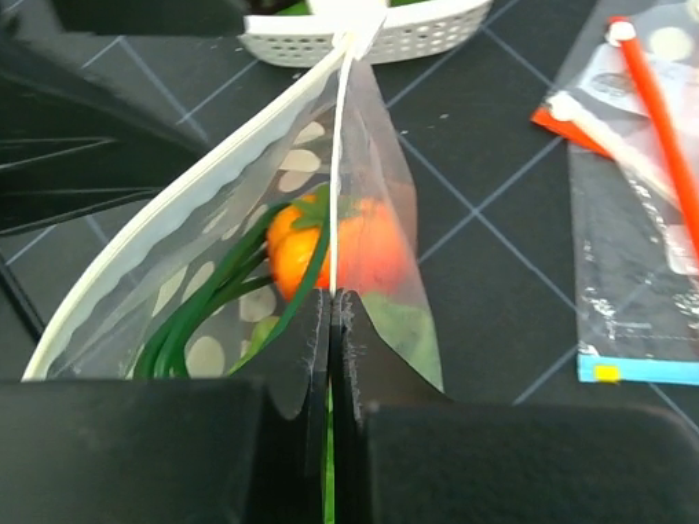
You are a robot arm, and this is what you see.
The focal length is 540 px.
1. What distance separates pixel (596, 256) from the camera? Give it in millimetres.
355 mm.
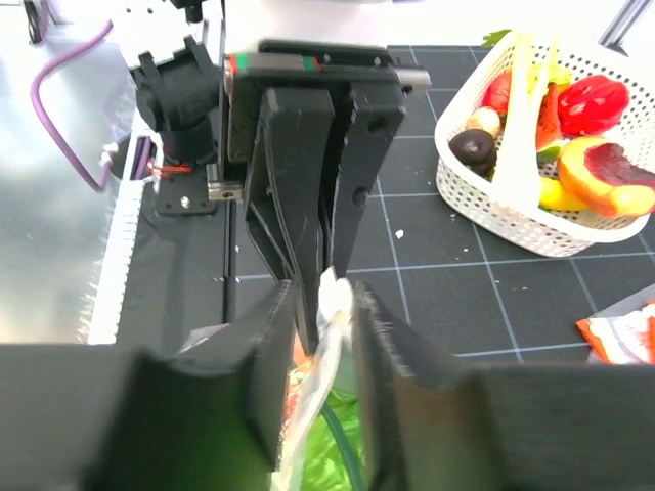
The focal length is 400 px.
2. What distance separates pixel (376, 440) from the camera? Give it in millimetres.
72 mm.
